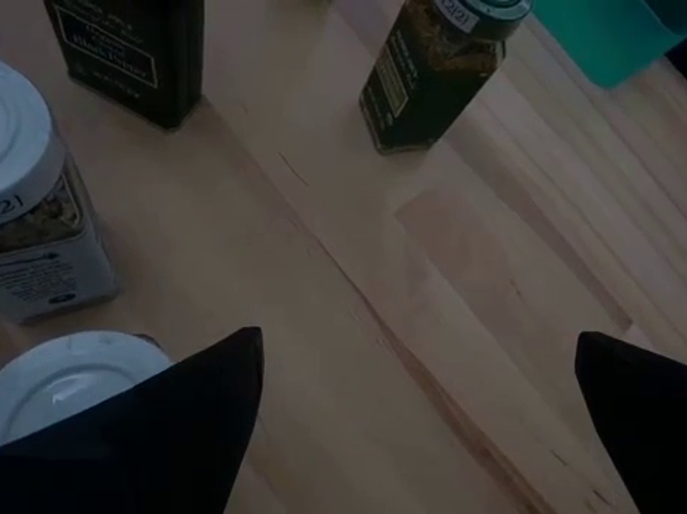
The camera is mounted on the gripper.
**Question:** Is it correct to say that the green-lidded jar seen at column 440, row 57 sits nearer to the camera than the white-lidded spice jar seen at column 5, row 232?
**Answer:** no

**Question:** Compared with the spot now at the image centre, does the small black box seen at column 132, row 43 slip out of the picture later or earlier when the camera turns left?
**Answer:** later

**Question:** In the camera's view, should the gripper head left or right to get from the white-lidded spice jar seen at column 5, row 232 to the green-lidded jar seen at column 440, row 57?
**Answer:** right

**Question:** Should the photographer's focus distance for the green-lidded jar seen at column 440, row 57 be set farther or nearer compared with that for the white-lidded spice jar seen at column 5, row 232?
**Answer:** farther

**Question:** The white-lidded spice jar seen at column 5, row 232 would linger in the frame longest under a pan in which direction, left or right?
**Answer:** left

